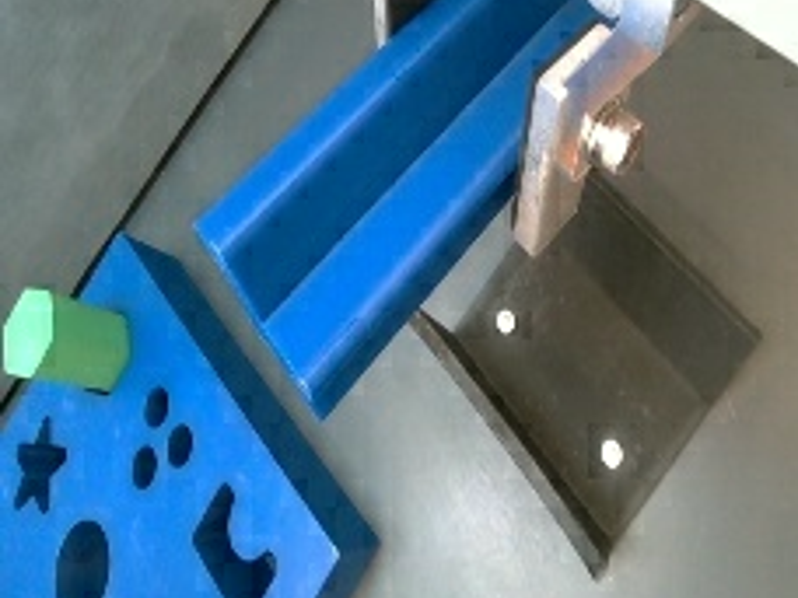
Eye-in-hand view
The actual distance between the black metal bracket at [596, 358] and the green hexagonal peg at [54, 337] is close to 294 mm.
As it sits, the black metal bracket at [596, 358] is 62 mm tall.
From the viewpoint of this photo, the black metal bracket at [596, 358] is 290 mm away.
